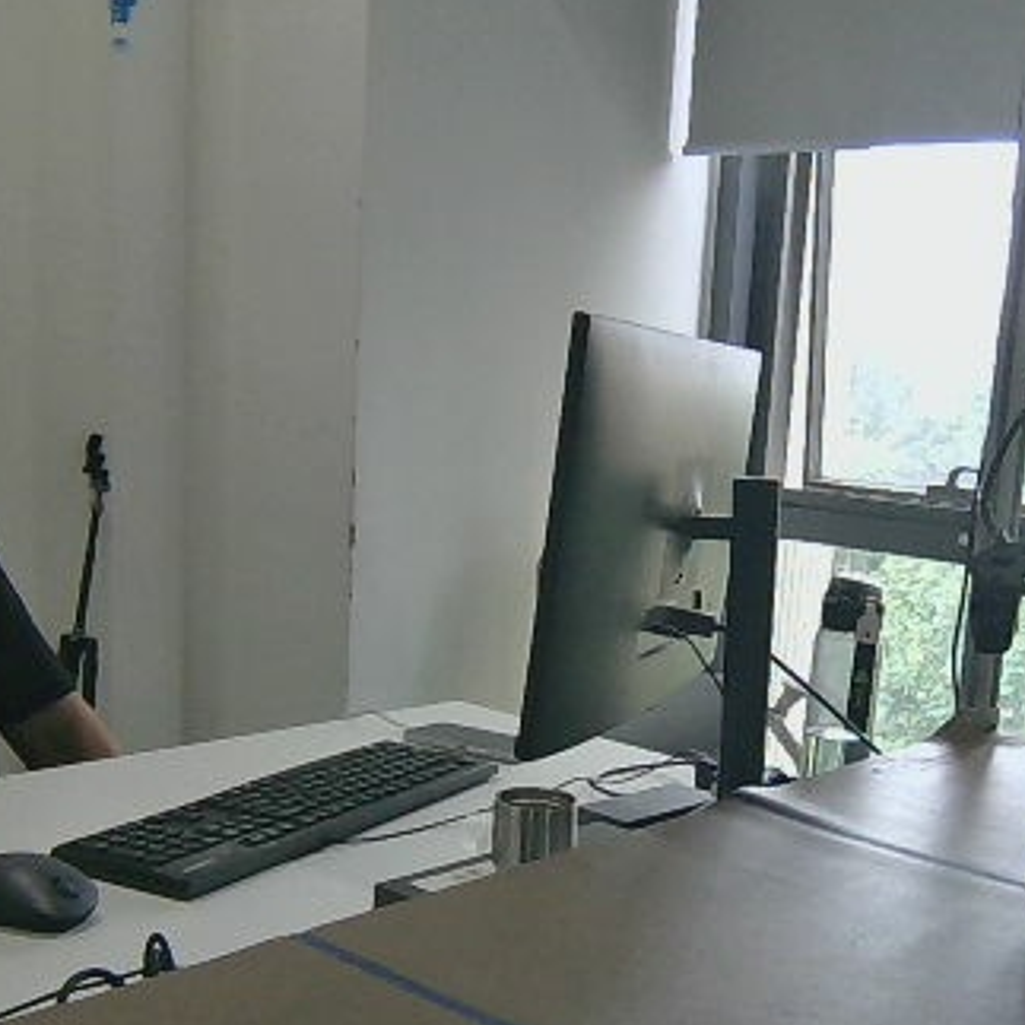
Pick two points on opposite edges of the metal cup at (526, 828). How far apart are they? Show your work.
Actual span ≈ 5.6 cm
Endpoints: (493, 828), (575, 828)
Apparent span = 575 - 493 = 82 px
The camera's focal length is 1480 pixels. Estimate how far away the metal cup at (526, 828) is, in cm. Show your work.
Distance from the camera = focal length * actual span / apparent span = 1480 * 5.6 / 82 = 101.1 cm
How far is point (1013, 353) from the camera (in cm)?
134.2
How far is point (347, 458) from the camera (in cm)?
240.7
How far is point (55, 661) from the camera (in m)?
1.588
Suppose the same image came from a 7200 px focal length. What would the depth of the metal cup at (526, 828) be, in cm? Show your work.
Distance from the camera = focal length * actual span / apparent span = 7200 * 5.6 / 82 = 491.7 cm
